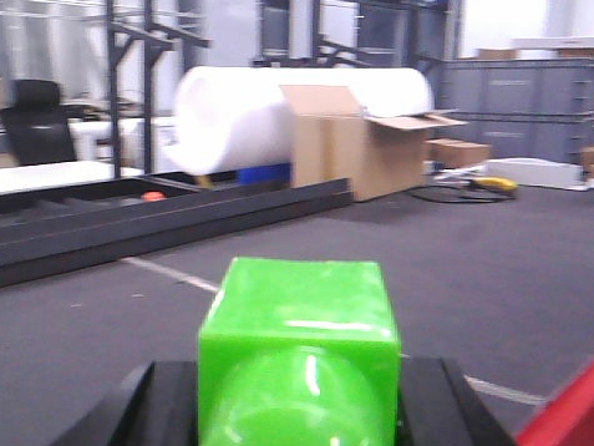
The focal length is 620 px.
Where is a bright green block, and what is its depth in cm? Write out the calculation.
Position in the image: (298, 363)
Endpoints: (199, 401), (395, 411)
Span in the image = √((395 − 199)² + (411 − 401)²) = 196 px
True span ≈ 3.2 cm
Distance = focal length × true span / span in the image = 620 × 3.2 / 196 = 10.1 cm
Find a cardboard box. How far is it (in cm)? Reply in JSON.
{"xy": [340, 145], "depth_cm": 176.6}
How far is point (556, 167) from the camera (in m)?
2.090
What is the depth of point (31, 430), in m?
0.673
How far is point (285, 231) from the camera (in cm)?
152.6
